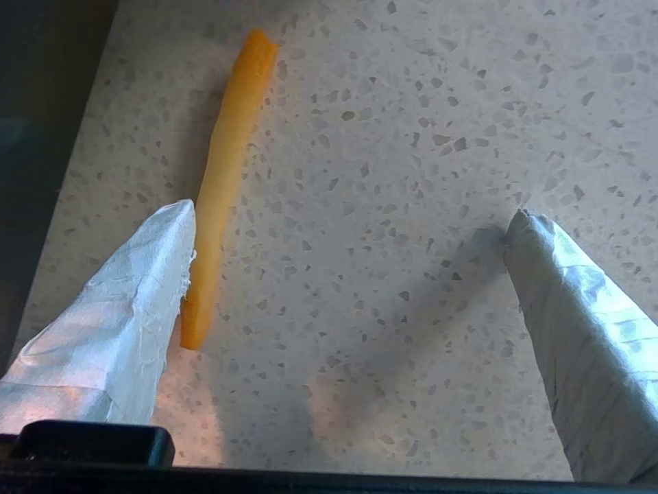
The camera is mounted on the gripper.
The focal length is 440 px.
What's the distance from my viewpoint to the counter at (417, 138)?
Looks like 0.125 meters.
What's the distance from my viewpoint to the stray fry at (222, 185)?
Looks like 0.128 meters.
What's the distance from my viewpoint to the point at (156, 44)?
Looks like 0.122 meters.
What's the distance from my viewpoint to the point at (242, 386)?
Looks like 0.148 meters.
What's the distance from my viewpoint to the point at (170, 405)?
Looks like 0.152 meters.
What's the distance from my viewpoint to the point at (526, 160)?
Looks like 0.125 meters.
